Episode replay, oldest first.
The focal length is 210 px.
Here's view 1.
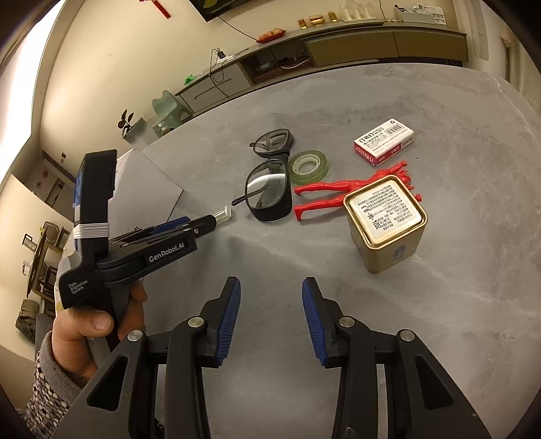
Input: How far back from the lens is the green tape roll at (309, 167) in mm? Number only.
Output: 238
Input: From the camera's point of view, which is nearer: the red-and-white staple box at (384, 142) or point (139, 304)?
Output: point (139, 304)
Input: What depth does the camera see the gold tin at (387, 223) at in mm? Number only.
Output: 116
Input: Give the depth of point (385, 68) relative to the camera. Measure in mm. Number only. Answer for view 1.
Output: 288
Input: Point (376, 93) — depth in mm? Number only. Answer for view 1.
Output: 257
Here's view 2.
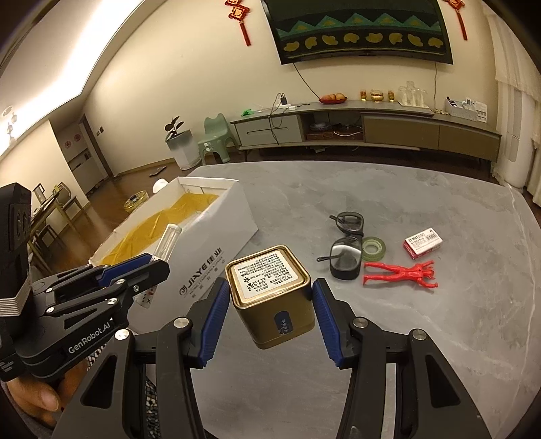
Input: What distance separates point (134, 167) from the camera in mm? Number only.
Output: 3492
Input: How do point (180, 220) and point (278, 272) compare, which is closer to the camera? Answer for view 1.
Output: point (278, 272)
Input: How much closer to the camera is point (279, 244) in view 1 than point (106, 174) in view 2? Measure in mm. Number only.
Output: 3971
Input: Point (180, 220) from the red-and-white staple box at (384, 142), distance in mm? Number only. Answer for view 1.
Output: 258
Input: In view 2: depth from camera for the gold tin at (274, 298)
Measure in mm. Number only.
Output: 110
